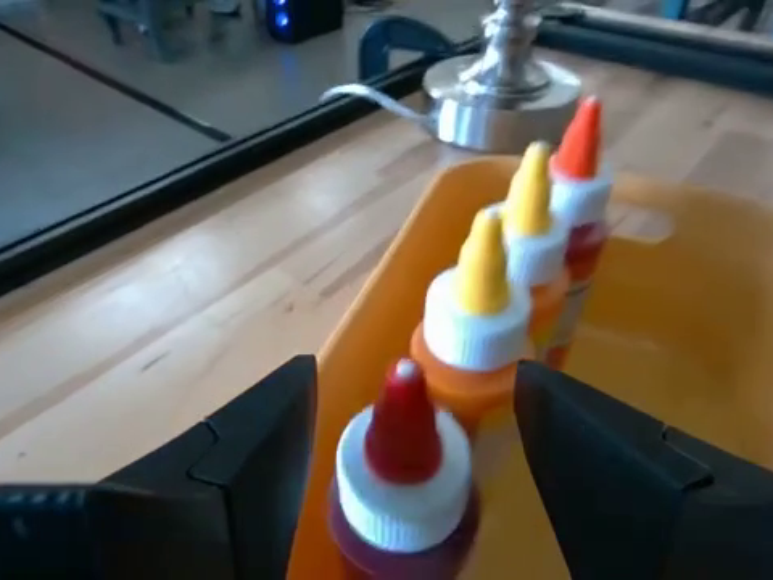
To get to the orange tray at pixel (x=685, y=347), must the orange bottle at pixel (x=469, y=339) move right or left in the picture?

right

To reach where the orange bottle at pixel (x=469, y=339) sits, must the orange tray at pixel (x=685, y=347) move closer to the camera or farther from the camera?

closer

